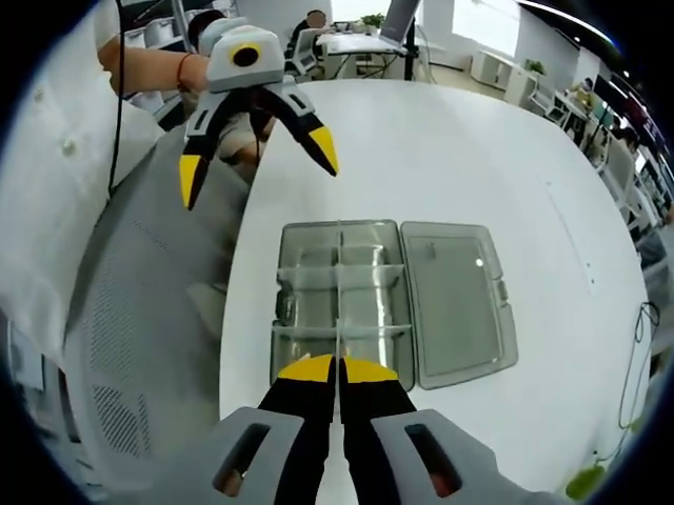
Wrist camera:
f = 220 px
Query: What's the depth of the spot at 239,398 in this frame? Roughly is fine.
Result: Depth: 19 centimetres.
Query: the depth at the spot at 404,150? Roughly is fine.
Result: Roughly 34 centimetres.
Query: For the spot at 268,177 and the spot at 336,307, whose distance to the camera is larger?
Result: It's the spot at 268,177.
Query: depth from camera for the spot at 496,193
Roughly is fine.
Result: Maybe 29 centimetres.
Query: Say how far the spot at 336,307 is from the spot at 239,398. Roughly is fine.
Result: Roughly 15 centimetres in a straight line.
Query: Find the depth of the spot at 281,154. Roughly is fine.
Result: 36 centimetres.
